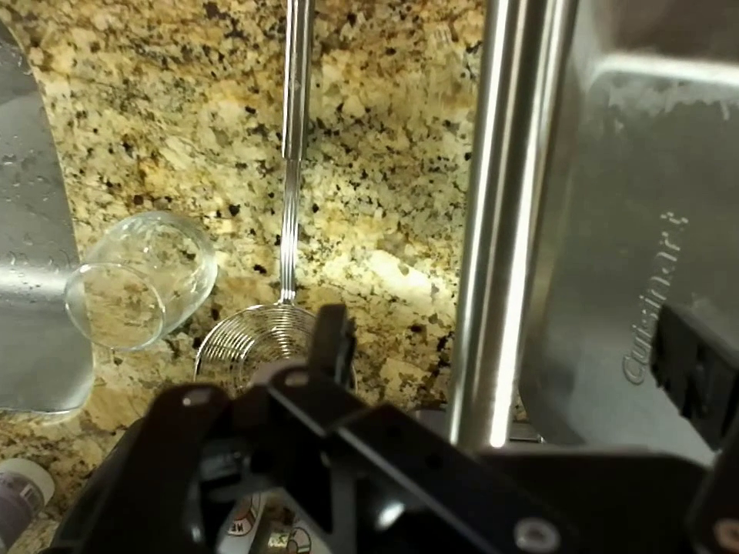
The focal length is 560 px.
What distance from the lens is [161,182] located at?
461mm

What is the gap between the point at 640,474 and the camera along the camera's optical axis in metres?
0.089

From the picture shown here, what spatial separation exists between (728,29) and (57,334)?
2.478ft

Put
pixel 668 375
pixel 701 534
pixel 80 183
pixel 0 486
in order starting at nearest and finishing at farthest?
1. pixel 701 534
2. pixel 668 375
3. pixel 80 183
4. pixel 0 486

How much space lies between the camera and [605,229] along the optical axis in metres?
0.262

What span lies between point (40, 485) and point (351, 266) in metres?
0.417

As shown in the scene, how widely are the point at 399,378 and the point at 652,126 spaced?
0.341 meters

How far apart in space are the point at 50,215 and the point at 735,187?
0.794 meters

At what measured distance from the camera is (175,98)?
0.432m

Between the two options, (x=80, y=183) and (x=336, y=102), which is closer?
(x=336, y=102)

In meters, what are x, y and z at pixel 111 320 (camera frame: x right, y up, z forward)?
(-0.228, -0.039, 0.512)

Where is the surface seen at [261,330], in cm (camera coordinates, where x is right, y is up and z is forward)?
(-9.5, -4.7, 50.5)

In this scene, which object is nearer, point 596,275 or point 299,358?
point 596,275

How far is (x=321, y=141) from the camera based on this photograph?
0.433 meters

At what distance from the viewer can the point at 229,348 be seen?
1.696ft

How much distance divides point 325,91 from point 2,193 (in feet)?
1.851

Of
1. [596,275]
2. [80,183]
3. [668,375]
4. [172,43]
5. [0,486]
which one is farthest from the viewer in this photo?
[0,486]

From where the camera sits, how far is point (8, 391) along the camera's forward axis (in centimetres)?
62.7

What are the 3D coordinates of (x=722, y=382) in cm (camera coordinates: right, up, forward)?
(8.0, -2.4, 12.4)

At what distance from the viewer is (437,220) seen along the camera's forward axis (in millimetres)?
449

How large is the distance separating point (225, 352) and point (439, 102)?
28.9 centimetres

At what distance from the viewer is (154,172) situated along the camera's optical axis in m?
0.459

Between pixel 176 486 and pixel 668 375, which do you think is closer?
pixel 176 486
